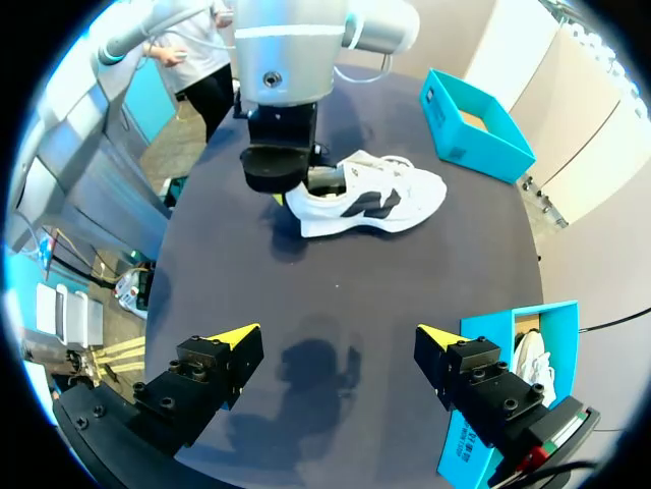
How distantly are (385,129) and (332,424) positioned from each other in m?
0.691

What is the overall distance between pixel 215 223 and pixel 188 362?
39.2cm

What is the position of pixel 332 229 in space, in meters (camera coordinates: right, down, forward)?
(-0.012, -0.035, 0.362)

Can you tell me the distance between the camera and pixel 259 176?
18.9 centimetres

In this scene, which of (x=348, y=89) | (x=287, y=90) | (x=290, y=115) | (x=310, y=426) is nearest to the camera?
(x=287, y=90)

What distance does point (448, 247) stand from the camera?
409 millimetres

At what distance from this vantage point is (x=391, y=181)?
12.55 inches

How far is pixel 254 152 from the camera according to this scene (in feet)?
0.655

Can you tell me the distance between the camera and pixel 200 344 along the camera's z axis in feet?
0.231

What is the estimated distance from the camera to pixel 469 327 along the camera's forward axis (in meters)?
0.323

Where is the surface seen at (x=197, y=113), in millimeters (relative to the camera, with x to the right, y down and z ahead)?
(-1572, -1520, 1626)

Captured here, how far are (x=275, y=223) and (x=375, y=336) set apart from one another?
276 mm

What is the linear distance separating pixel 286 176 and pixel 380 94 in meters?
0.657

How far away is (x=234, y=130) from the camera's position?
1.594 feet

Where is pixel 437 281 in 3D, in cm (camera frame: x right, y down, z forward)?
(19.1, 6.0, 38.2)

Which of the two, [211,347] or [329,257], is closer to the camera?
[211,347]

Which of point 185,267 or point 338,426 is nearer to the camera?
point 338,426

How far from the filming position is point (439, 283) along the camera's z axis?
0.381m

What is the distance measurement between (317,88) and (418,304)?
36.2 cm

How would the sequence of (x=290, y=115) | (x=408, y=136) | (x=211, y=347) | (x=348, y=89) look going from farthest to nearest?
(x=348, y=89)
(x=408, y=136)
(x=290, y=115)
(x=211, y=347)

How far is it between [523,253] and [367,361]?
49.8 centimetres

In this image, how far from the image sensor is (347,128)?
0.508m

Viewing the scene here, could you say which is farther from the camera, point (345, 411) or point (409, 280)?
point (409, 280)
